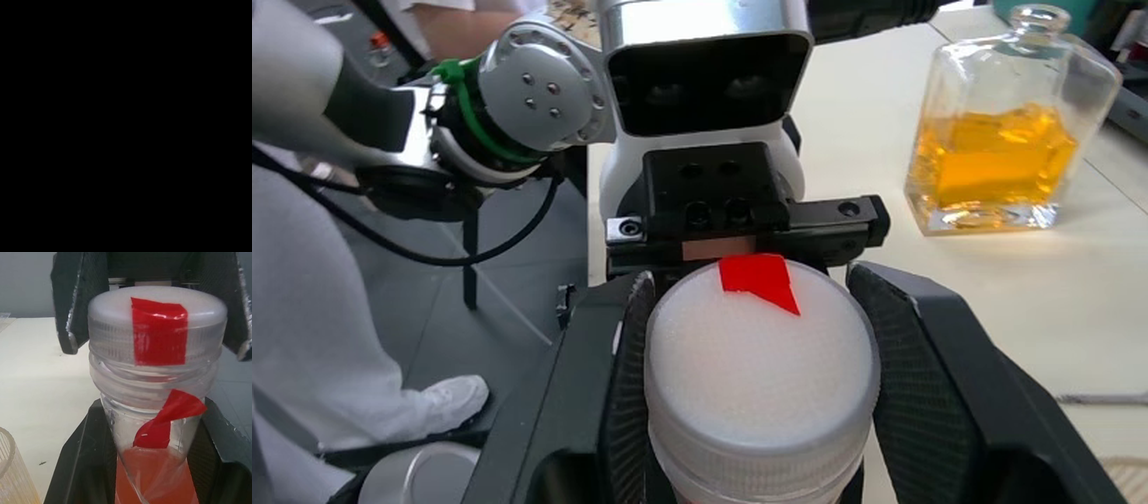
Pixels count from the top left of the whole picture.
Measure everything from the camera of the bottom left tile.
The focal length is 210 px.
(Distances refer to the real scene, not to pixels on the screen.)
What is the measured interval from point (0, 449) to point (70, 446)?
0.425 ft

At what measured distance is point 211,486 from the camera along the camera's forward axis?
6.0 centimetres

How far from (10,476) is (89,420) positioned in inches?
3.96

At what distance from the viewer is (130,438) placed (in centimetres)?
6.5

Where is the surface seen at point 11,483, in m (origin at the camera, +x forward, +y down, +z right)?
(0.132, 0.066, -0.072)

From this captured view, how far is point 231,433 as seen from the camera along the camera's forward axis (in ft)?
0.199

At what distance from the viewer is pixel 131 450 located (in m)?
0.067

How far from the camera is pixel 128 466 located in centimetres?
7.2

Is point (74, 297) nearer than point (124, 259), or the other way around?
point (74, 297)

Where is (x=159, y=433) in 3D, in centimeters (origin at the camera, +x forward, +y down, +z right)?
(6.2, 1.6, 1.0)

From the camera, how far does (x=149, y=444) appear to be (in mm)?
64

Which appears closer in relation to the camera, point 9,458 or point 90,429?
point 90,429

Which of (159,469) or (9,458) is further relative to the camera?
(9,458)

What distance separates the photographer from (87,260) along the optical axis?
6.1 centimetres

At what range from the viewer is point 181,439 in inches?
2.57

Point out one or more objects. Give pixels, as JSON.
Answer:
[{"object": "white cap", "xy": [157, 314]}]
